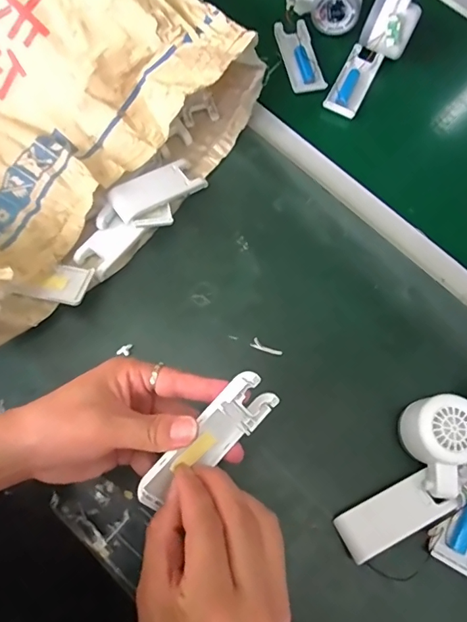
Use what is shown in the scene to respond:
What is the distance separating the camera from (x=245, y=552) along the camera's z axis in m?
0.249

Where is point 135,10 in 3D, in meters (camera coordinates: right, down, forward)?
(-0.089, -0.274, 0.418)

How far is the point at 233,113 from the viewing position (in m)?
0.514

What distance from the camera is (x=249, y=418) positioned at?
313 mm

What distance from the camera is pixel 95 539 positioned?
39.1cm

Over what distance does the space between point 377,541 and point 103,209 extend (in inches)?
15.52

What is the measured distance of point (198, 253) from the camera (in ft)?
1.580

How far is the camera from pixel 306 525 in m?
0.401

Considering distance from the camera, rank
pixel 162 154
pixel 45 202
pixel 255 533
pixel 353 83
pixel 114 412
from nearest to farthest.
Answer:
pixel 255 533, pixel 114 412, pixel 45 202, pixel 162 154, pixel 353 83

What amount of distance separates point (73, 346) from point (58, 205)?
0.139 meters

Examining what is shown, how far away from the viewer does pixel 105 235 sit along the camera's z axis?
0.466 m

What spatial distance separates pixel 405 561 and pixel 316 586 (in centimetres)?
7.7

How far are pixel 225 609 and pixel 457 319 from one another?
0.344 metres

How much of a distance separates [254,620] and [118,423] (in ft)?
0.423

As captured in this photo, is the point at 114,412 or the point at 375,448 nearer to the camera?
the point at 114,412

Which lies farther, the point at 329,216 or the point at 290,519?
the point at 329,216

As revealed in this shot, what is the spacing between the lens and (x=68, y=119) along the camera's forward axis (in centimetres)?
46.8

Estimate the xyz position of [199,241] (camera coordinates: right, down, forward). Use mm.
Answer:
(-36, -73, 487)

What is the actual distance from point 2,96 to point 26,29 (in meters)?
0.077

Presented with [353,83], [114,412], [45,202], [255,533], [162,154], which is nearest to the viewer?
[255,533]

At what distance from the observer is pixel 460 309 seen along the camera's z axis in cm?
45.7

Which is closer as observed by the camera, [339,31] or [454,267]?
[454,267]

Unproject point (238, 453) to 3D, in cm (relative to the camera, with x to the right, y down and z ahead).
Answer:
(0.3, 9.8, 31.5)
